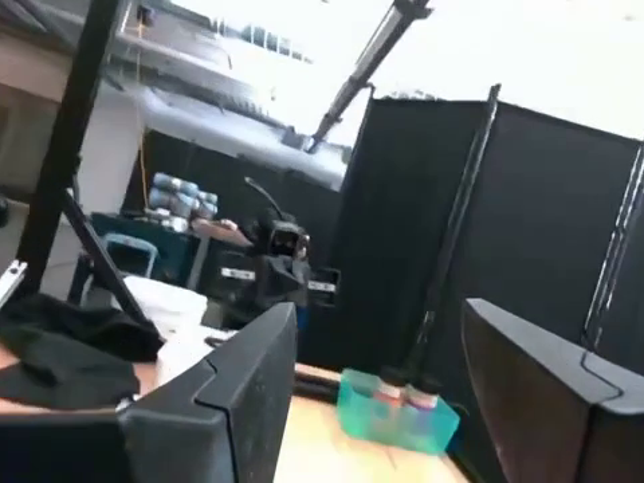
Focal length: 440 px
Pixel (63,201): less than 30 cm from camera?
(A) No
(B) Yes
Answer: A
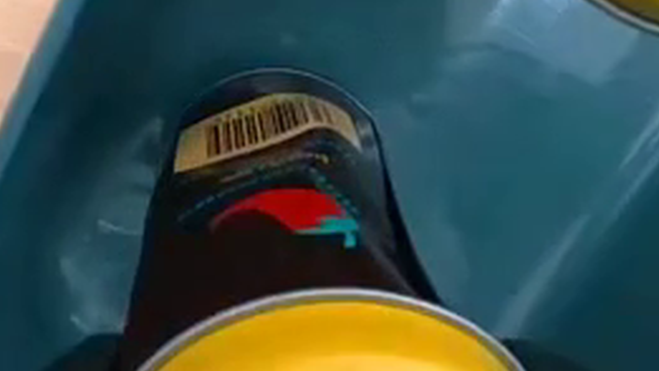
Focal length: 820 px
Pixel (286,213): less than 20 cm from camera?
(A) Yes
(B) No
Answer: A
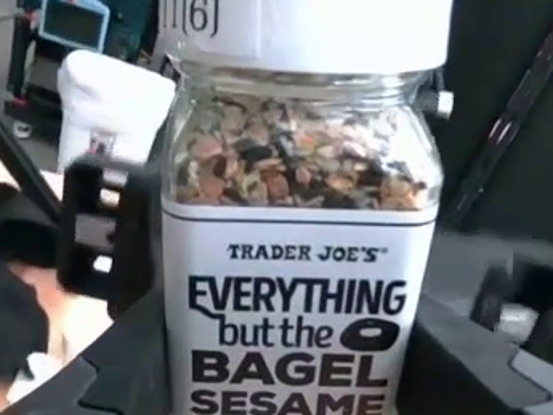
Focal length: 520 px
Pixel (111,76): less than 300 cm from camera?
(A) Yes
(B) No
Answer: A
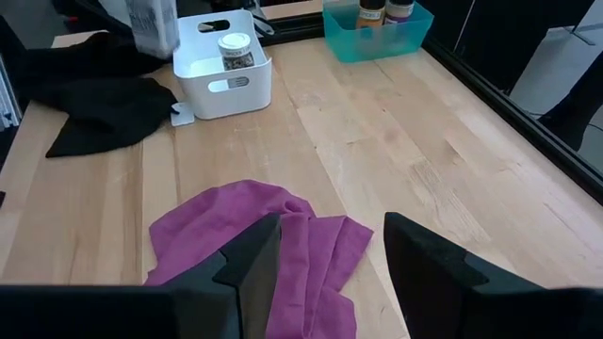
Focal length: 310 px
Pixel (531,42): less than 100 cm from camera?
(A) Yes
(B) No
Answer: B
